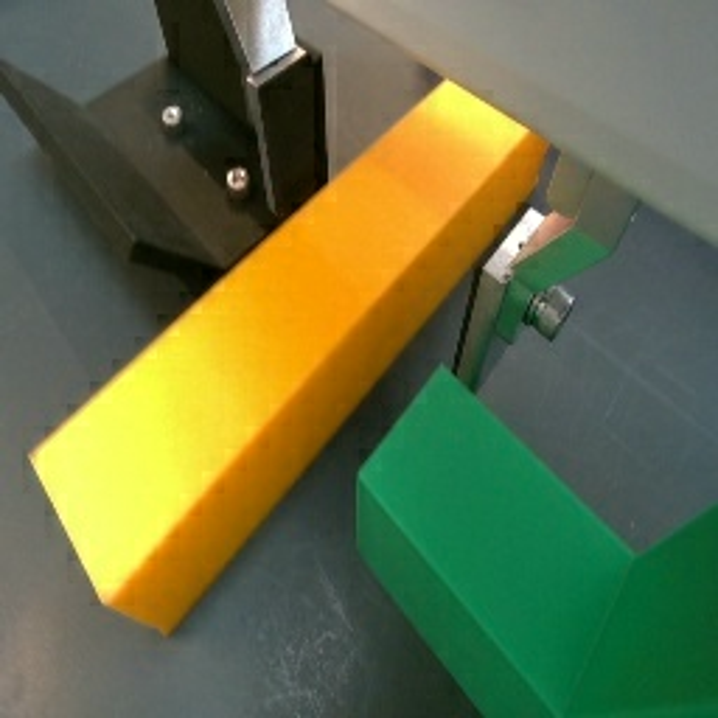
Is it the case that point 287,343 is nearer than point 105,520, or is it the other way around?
point 105,520

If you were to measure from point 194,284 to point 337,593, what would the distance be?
0.100m

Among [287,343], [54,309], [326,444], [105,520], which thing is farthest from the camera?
[54,309]

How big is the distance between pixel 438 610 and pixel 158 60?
24.7 cm

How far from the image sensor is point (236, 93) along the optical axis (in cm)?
19.9

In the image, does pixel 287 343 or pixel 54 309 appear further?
pixel 54 309

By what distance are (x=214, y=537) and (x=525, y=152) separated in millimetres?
150

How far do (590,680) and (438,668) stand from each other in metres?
0.054

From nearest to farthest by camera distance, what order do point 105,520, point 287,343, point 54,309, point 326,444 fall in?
point 105,520
point 287,343
point 326,444
point 54,309

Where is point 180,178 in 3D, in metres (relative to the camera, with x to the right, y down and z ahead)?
(-0.076, -0.061, 0.195)

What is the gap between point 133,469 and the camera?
10.5 centimetres

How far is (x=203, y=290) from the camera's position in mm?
172

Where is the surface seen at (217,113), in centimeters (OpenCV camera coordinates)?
(-6.6, -9.1, 21.5)

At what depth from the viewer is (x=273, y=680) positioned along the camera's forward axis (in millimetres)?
119

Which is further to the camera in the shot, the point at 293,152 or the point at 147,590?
the point at 293,152

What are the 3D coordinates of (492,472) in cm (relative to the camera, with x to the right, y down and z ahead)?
(3.1, 1.9, 9.4)

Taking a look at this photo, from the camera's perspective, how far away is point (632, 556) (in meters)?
0.087

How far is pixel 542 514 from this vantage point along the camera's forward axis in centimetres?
9.0

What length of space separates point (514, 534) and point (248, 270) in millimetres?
90

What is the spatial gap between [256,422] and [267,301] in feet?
0.096

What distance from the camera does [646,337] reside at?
0.165m

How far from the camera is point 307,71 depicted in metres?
0.139

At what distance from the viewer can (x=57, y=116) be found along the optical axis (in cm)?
18.0
